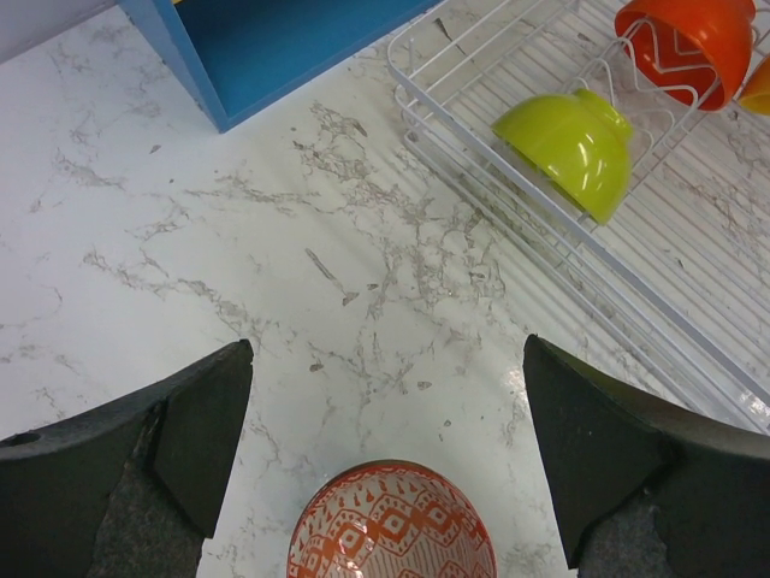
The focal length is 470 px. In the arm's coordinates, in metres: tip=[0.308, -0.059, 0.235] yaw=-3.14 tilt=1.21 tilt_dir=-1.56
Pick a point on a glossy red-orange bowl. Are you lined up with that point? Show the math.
Glossy red-orange bowl: pixel (712, 27)
Going straight down, the gripper lands at: (394, 409)
Error right in the picture ≈ 0.224 m
Error up in the picture ≈ 0.248 m
Picture right, in the arm's axes = (cos(yaw), sin(yaw)) = (cos(-3.14), sin(-3.14)) = (-1.000, -0.002)
Picture up, in the arm's axes = (-sin(yaw), cos(yaw)) = (0.002, -1.000)
Move = error right * picture right + error up * picture up = 0.224 * (-1.000, -0.002) + 0.248 * (0.002, -1.000) = (-0.224, -0.248) m
New position = tip + move = (0.308, -0.059) + (-0.224, -0.248) = (0.084, -0.307) m
Length of the move = sqrt((-0.224)^2 + (-0.248)^2) = 0.334 m
Lined up (within 0.02 m)? 0.334 >= 0.02, so no
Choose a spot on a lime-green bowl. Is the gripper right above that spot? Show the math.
Lime-green bowl: pixel (573, 135)
Going straight down, the gripper lands at: (394, 409)
Error right in the picture ≈ 0.117 m
Error up in the picture ≈ 0.161 m
Picture right, in the arm's axes = (cos(yaw), sin(yaw)) = (cos(-3.14), sin(-3.14)) = (-1.000, -0.002)
Picture up, in the arm's axes = (-sin(yaw), cos(yaw)) = (0.002, -1.000)
Move = error right * picture right + error up * picture up = 0.117 * (-1.000, -0.002) + 0.161 * (0.002, -1.000) = (-0.117, -0.161) m
New position = tip + move = (0.308, -0.059) + (-0.117, -0.161) = (0.191, -0.220) m
Length of the move = sqrt((-0.117)^2 + (-0.161)^2) = 0.199 m
Lined up (within 0.02 m)? 0.199 >= 0.02, so no
